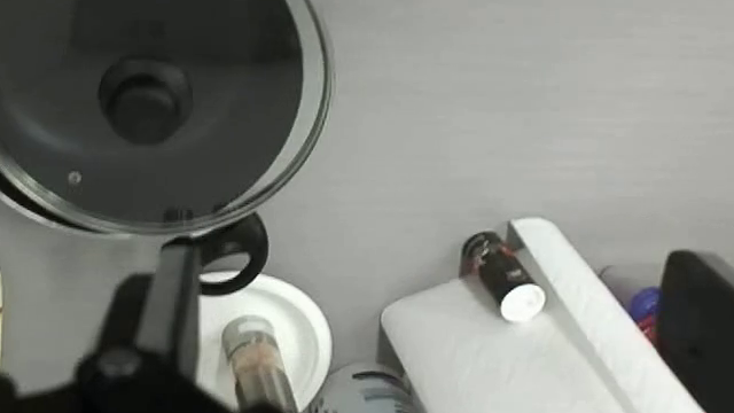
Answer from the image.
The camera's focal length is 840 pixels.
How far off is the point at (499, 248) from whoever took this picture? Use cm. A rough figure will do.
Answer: 82 centimetres
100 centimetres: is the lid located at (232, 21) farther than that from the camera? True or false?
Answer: false
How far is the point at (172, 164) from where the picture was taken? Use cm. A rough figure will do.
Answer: 62 centimetres
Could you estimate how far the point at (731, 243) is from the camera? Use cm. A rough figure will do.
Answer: 94 centimetres
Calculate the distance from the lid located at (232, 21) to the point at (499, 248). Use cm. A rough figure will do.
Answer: 38 centimetres
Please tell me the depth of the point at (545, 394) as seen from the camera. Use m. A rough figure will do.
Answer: 0.71 metres
